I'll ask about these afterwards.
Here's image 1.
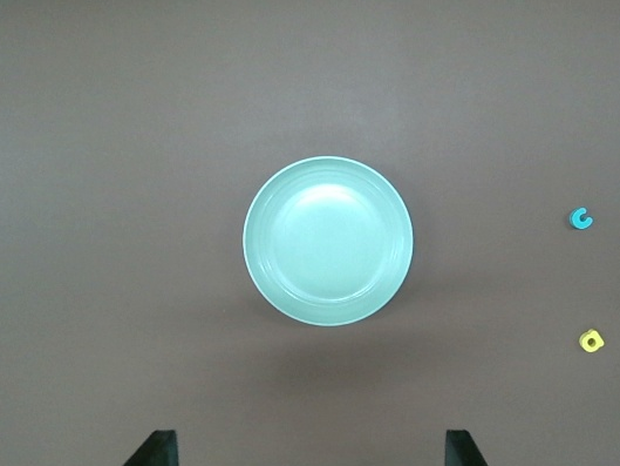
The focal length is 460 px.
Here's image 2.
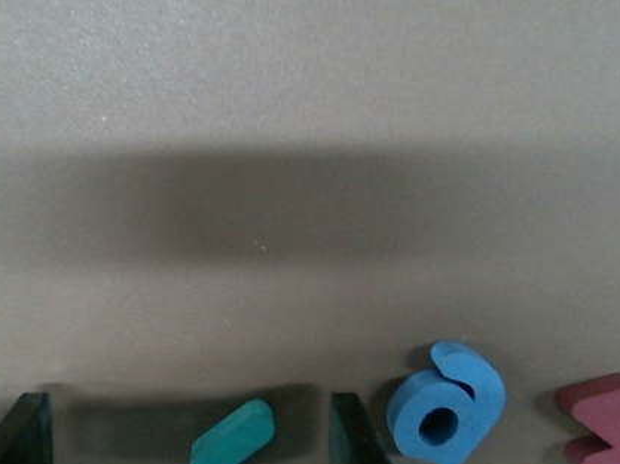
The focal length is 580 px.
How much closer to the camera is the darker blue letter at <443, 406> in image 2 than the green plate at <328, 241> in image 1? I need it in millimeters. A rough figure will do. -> 397
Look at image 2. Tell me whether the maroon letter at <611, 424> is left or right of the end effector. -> right
